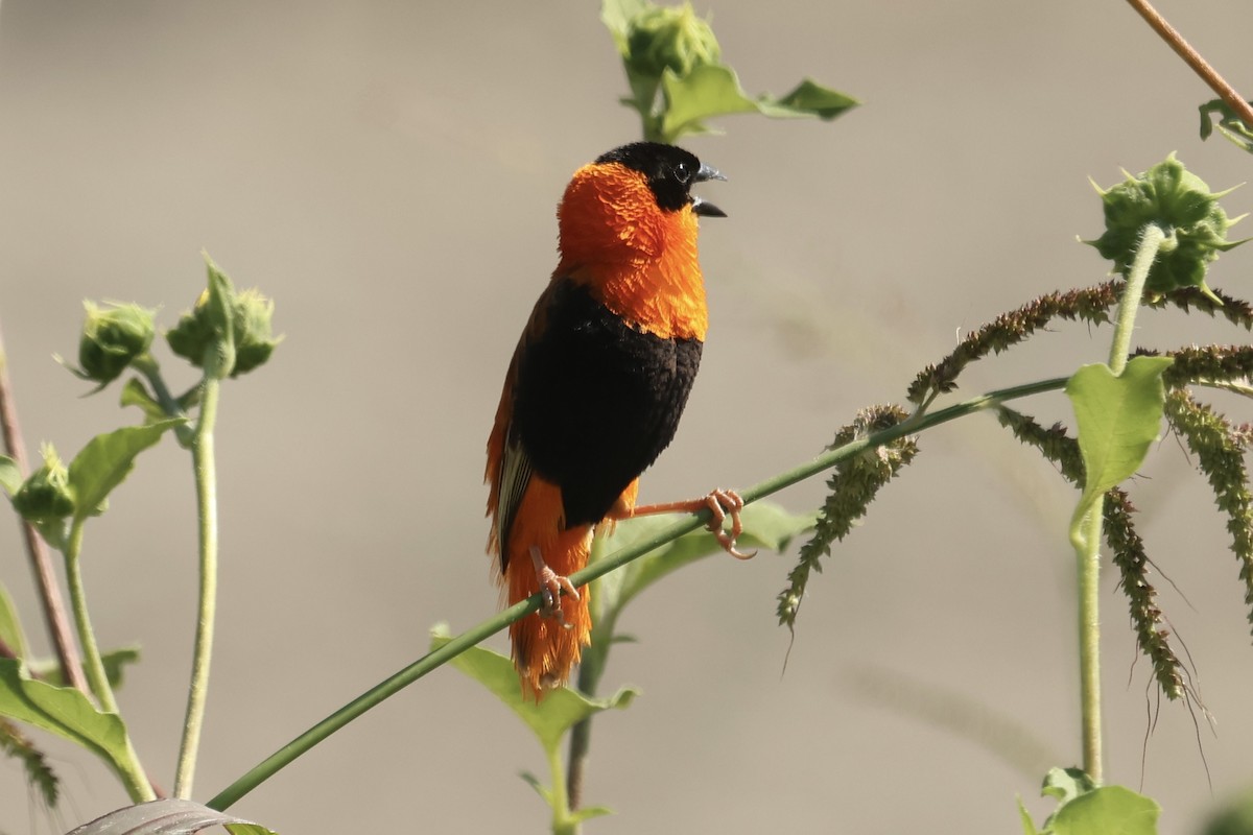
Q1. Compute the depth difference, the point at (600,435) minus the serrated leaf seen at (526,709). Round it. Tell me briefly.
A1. Something like 0.09 m.

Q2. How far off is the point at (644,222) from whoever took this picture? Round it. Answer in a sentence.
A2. Its depth is about 0.46 m.

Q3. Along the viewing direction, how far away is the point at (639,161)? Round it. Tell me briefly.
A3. Looks like 0.46 m.

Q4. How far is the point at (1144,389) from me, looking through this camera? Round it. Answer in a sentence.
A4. It's 0.28 m away.

